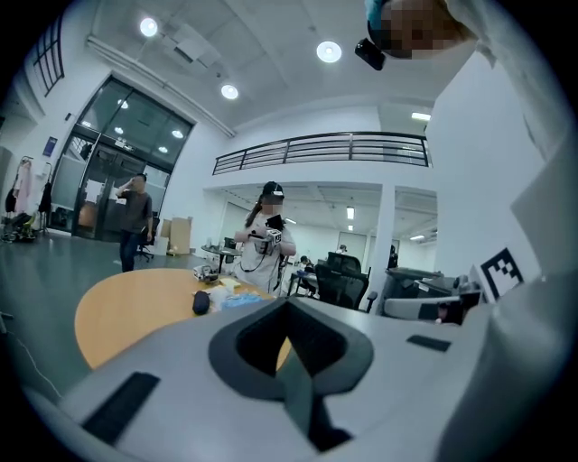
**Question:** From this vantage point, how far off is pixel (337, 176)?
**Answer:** Pixel (337, 176) sits about 7.5 ft away.

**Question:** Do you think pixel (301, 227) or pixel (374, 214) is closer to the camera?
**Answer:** Pixel (374, 214), by the look of it.

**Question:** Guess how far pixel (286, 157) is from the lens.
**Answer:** Close to 9.9 ft.

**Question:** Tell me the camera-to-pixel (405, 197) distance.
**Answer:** About 7.7 ft.

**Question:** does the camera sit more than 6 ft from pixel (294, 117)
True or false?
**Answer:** true

